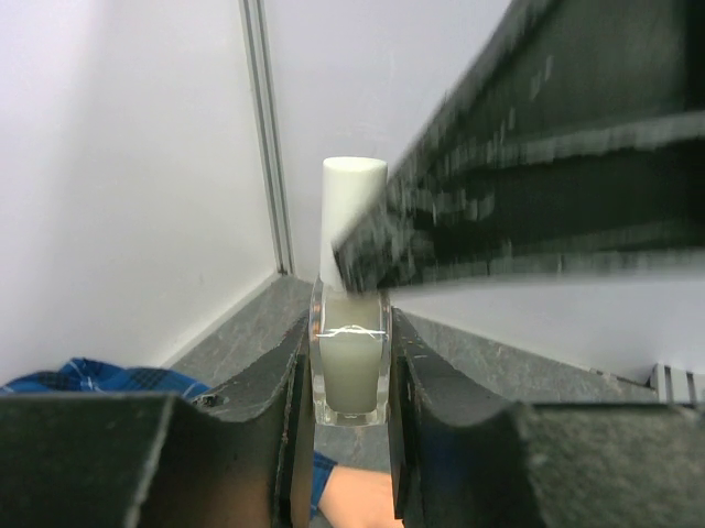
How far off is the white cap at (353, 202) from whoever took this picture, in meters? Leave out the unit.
0.097
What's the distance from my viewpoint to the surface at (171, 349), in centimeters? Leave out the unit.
74.1
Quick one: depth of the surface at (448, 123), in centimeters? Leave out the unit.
8.0
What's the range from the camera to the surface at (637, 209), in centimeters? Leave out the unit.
7.8
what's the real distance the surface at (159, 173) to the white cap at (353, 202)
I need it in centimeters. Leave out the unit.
63.9
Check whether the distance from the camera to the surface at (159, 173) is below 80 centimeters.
yes
